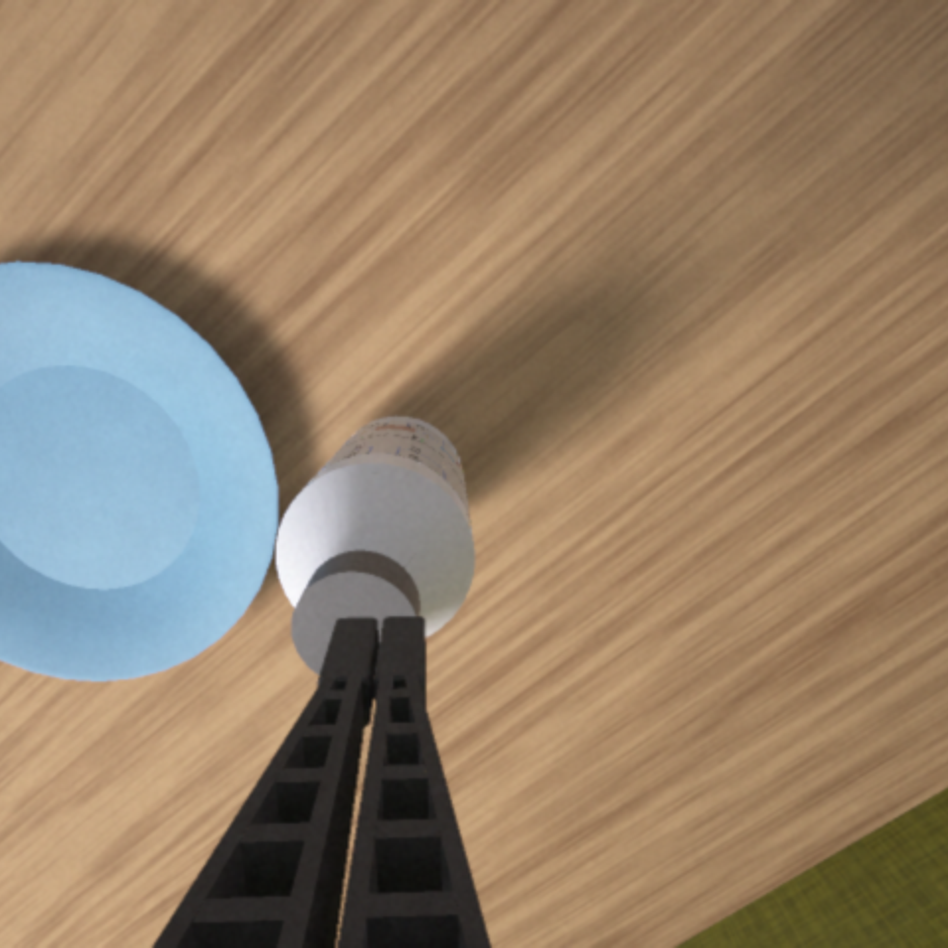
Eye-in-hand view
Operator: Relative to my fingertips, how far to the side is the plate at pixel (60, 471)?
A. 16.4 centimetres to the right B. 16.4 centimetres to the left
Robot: B
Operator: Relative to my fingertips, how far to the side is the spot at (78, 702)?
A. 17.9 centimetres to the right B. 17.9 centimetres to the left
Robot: B
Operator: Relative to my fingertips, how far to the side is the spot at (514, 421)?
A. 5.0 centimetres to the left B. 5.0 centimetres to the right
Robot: B
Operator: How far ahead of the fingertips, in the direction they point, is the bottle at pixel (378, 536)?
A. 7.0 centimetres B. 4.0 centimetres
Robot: B
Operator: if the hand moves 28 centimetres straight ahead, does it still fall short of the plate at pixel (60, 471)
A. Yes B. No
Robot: B
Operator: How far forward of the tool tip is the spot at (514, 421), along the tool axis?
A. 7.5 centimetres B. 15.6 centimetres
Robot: B
